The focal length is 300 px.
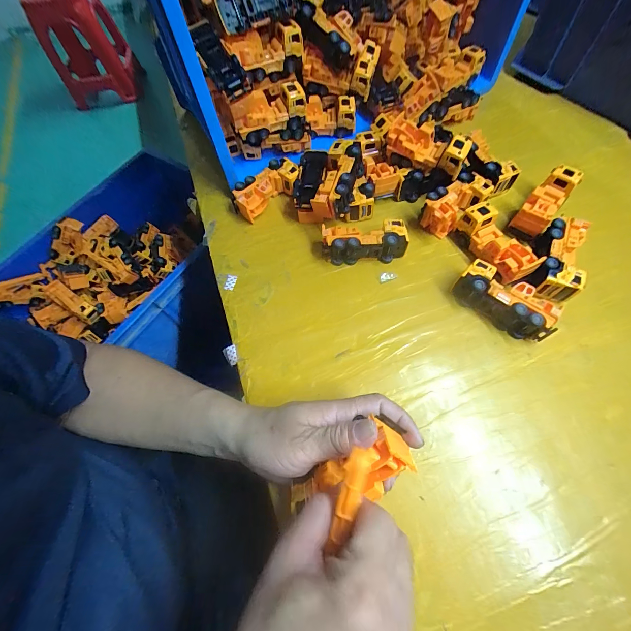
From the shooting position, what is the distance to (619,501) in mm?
263

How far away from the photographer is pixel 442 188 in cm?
38.2

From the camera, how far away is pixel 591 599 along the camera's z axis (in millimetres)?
236

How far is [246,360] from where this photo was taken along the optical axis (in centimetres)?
33.7

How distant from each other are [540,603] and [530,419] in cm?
14.0

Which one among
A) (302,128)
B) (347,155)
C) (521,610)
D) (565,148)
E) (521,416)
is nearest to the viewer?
(521,610)

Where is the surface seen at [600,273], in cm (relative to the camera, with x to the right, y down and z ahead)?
(34.1, -5.1, 36.1)

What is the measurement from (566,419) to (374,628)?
0.877ft

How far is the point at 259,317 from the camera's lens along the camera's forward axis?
359 millimetres

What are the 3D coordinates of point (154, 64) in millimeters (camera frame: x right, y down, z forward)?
(-902, -1409, 1693)

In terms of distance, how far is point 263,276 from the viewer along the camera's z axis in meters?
0.384

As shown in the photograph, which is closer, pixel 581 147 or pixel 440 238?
pixel 440 238

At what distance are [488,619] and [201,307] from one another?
0.609 m

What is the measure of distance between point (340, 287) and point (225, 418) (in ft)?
0.652

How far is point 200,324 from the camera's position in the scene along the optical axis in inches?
26.25

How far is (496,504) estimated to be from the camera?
0.874ft

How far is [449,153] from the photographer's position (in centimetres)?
36.9

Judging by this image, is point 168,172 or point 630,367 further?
point 168,172

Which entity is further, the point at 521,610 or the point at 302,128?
the point at 302,128

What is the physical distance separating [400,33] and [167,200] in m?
0.627

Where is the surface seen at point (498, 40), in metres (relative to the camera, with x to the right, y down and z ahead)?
(0.292, -0.438, 0.481)

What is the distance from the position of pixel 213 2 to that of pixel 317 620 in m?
0.548

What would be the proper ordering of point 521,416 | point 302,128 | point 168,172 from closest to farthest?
1. point 521,416
2. point 302,128
3. point 168,172
